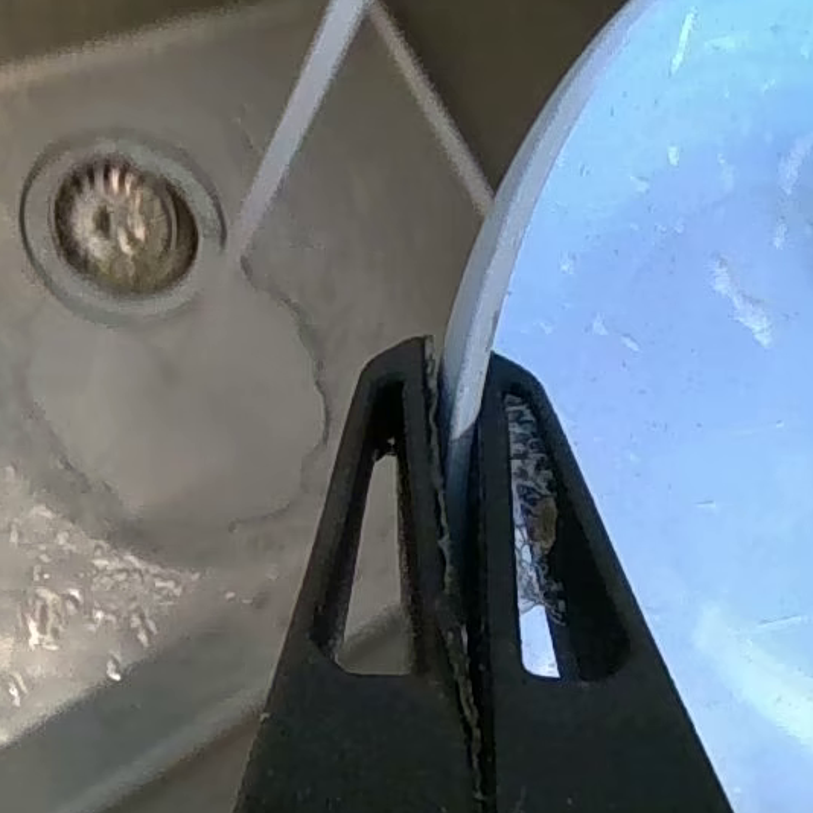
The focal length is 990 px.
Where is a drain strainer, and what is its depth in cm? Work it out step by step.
Location: (117, 207)
Edges: (23, 227), (221, 227)
Apparent size = 221 - 23 = 198 px
True size ≈ 10.9 cm
Depth = focal length × true size / apparent size = 990 × 10.9 / 198 = 54.5 cm
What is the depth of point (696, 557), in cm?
17.0
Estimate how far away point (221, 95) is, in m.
0.590
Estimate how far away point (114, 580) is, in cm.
49.9
